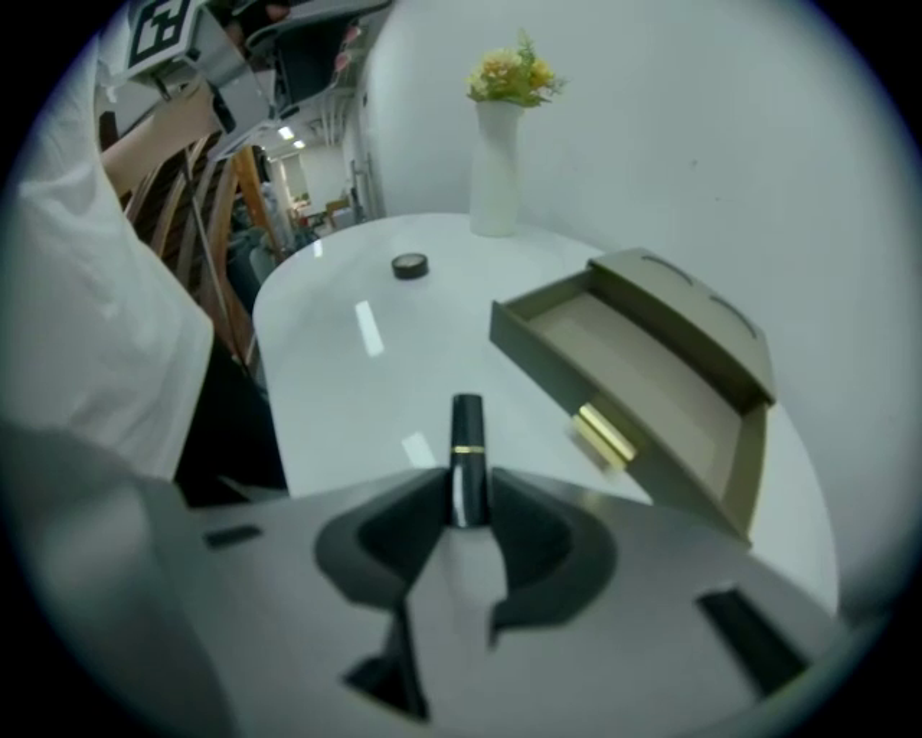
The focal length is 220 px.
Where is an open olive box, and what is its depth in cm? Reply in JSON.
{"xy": [650, 361], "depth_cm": 16.9}
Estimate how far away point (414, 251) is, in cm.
33.8
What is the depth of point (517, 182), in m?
0.321
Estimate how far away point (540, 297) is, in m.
0.190
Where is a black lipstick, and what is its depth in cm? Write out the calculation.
Location: (466, 434)
Edges: (450, 461), (486, 461)
Size in the image = 486 - 450 = 36 px
Real size ≈ 2.1 cm
Depth = focal length * real size / size in the image = 220 * 2.1 / 36 = 12.8 cm
